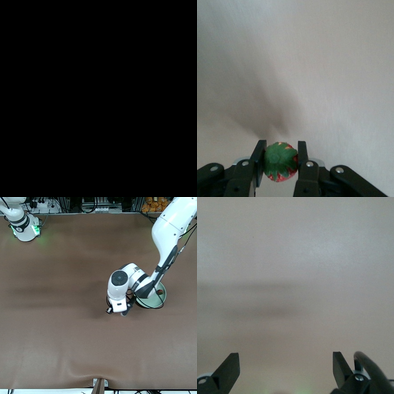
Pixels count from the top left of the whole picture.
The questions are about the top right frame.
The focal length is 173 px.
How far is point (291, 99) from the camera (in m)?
0.186
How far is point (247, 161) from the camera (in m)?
0.119
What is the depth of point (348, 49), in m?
0.185
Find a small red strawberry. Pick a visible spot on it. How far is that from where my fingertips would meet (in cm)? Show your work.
Where the fingertips would meet: at (281, 157), depth ≈ 16.4 cm
Small red strawberry: at (280, 162), depth ≈ 12.9 cm
Forward = object depth − fingertip depth = 12.9 − 16.4 = -3.5 cm
Right of the fingertips ≈ 0.1 cm
Down from the fingertips ≈ -0.9 cm
Straight-line distance = √(forward² + right² + down²) = √((-3.5)² + 0.1² + (-0.9)²) = 3.6 cm
